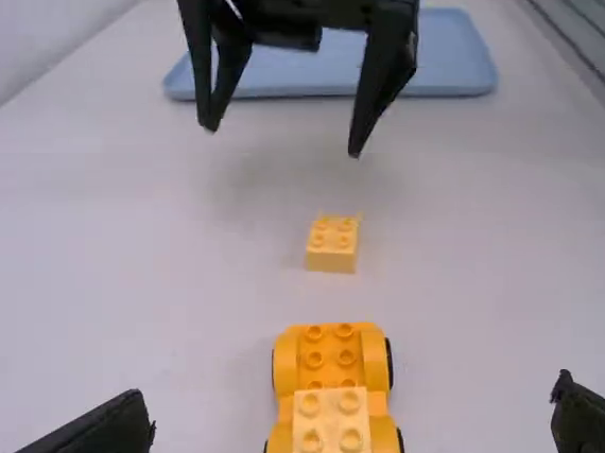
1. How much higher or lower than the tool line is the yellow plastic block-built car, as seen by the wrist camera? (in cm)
down by 7 cm
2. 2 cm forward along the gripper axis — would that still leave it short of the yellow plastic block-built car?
yes
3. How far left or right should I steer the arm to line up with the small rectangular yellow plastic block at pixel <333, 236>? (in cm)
left by 1 cm
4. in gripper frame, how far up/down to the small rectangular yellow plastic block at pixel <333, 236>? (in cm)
down by 4 cm
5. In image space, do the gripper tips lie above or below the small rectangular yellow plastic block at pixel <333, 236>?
below
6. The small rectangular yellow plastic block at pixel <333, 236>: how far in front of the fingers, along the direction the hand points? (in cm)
about 19 cm
